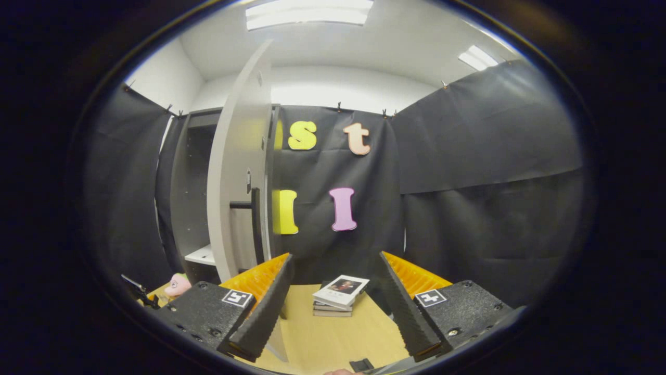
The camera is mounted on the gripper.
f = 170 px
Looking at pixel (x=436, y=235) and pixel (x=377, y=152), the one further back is pixel (x=377, y=152).
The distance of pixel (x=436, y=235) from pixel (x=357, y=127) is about 92.0 centimetres.
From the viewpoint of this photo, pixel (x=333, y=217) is 94.5 centimetres away.
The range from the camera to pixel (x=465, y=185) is 59.1 centimetres.
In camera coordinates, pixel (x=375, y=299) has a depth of 87.3 centimetres.
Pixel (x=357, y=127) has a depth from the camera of 107.1 centimetres.
